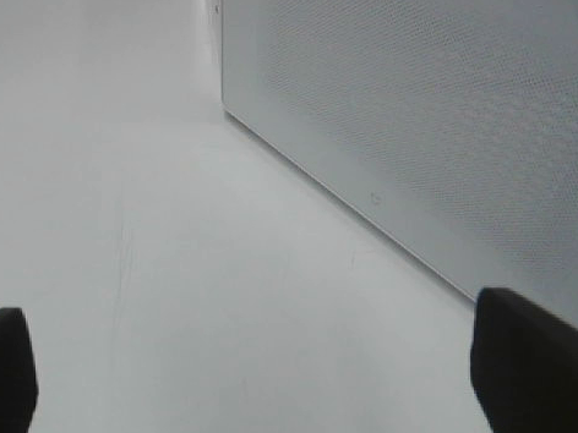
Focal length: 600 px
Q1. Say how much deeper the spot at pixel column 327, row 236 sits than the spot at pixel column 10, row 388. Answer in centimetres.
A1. 36.2cm

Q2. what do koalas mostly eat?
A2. Eucalyptus leaves

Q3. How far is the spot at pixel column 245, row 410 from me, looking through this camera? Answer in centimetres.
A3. 38.1cm

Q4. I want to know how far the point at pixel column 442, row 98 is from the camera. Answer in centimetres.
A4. 35.2cm

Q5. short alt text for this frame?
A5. Grey panel beside white surface

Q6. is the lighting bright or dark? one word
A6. Bright

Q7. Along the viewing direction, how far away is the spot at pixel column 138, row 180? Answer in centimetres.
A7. 49.6cm

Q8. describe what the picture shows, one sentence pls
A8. A plain pale surface meets a light grey panel with a finely dotted texture, with two dark gripper fingertips at the lower edges.

